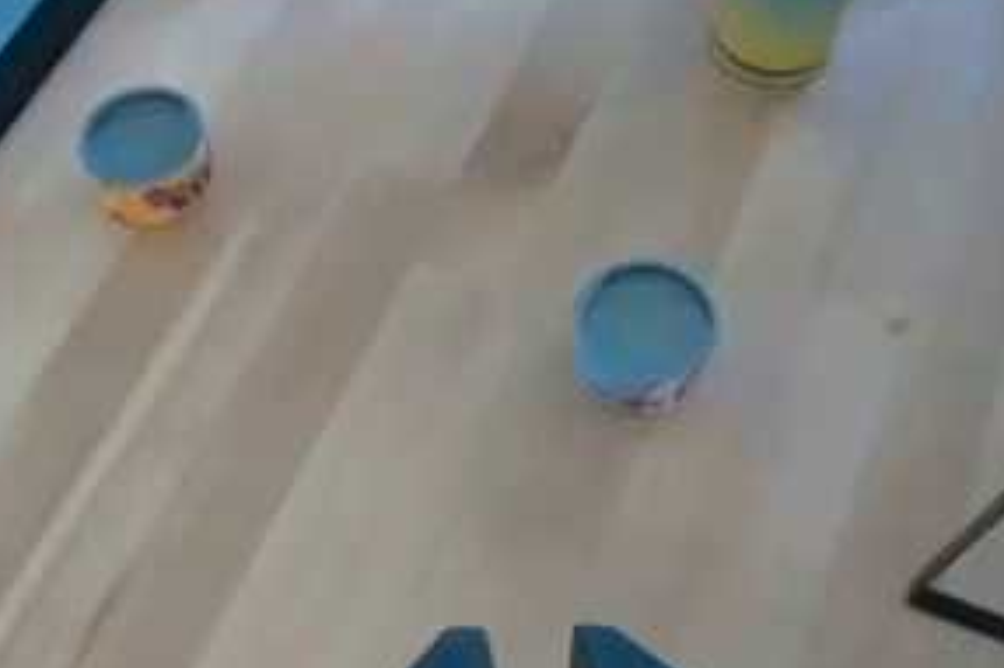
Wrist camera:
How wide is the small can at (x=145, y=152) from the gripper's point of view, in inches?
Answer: 2.3
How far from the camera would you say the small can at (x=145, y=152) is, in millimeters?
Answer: 569
